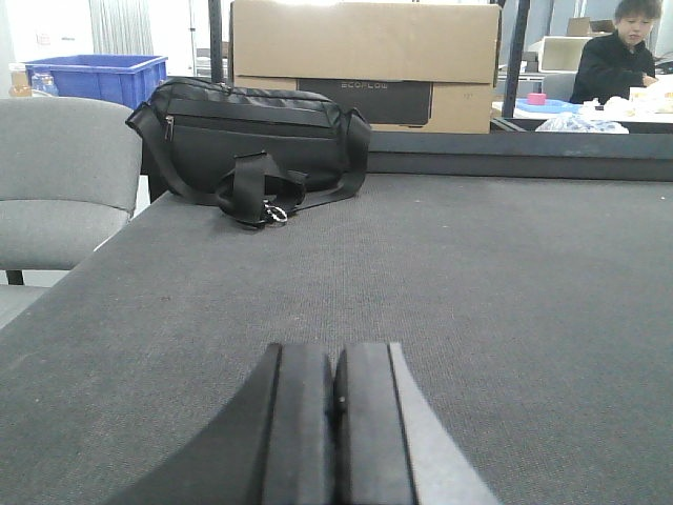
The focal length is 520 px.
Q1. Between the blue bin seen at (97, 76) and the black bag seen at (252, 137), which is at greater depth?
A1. Farther: the blue bin

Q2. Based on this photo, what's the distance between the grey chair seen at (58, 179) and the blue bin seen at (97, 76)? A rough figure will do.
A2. The distance is about 37 cm.

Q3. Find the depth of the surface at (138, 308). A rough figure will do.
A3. Maybe 46 cm.

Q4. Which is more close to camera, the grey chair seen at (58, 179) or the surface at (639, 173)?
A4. Should be the surface at (639, 173).

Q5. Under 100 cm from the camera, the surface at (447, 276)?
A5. yes

